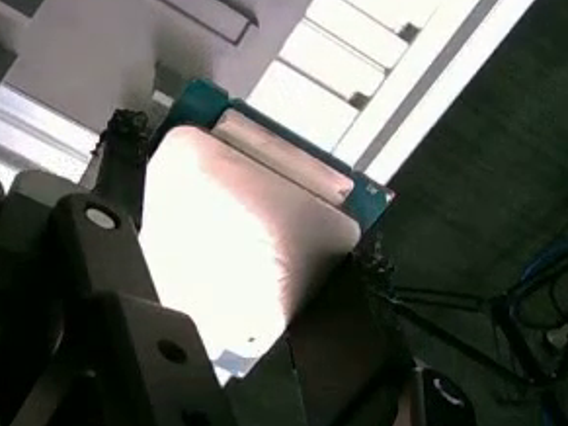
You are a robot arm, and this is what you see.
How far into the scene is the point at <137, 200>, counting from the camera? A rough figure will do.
approximately 5 inches
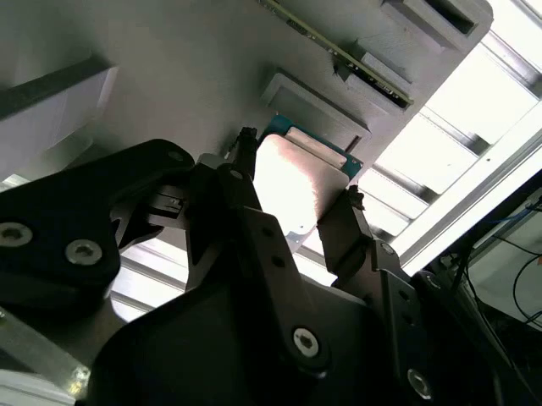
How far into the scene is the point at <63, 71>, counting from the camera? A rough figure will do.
approximately 6 inches
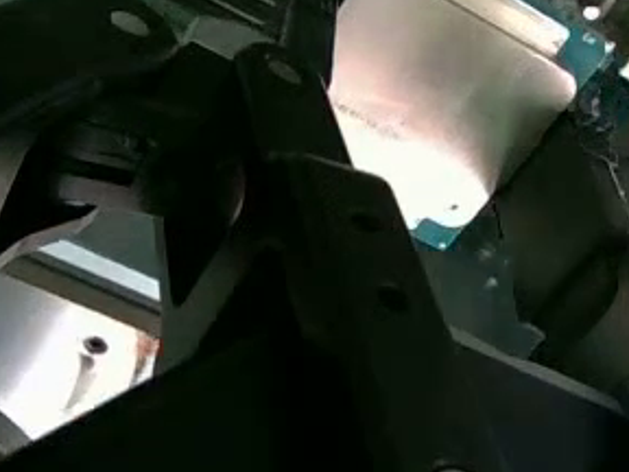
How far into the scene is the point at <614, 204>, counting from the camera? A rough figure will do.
approximately 5 inches
